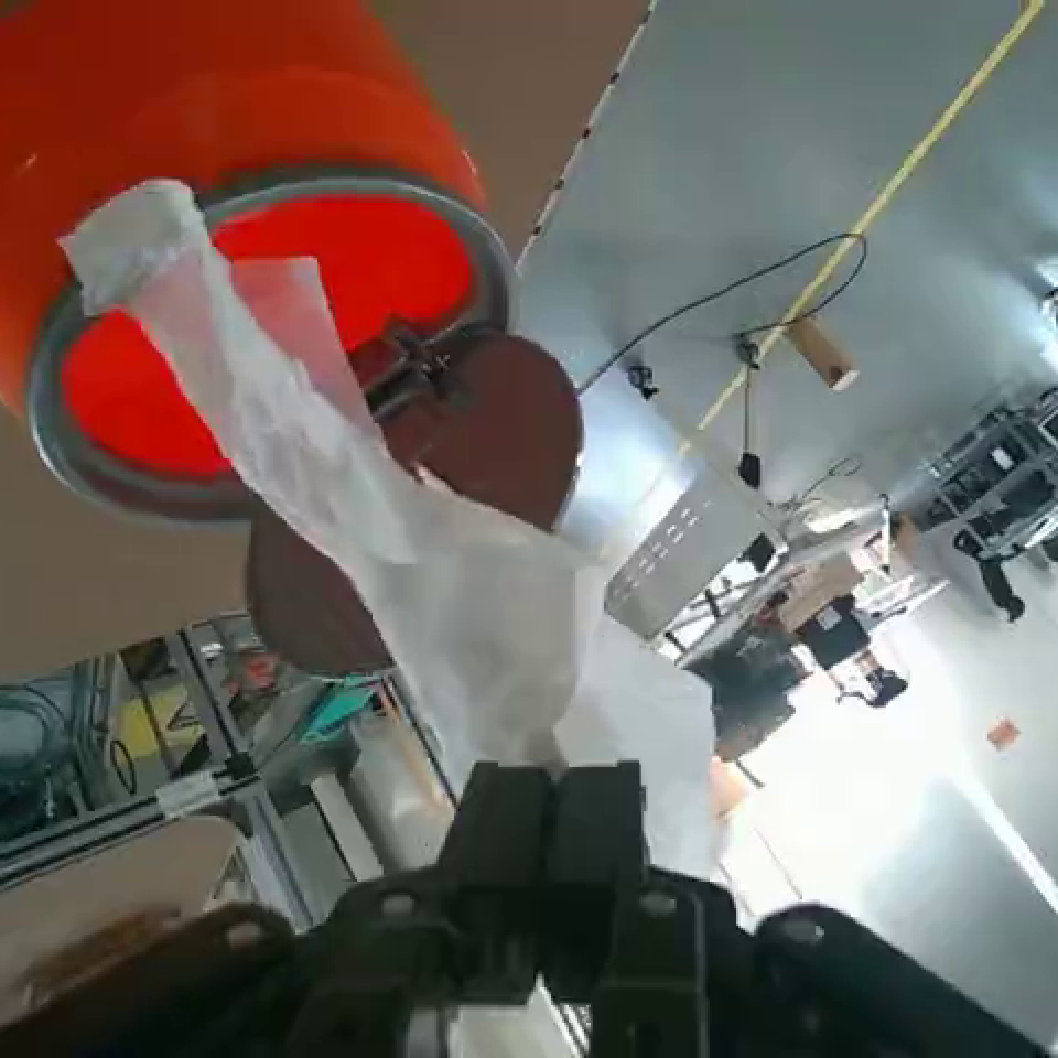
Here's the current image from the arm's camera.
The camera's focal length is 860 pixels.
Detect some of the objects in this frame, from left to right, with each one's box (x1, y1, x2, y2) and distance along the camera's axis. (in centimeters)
1. wooden block: [785, 320, 860, 392], 265.4 cm
2. wooden block: [987, 719, 1021, 752], 551.8 cm

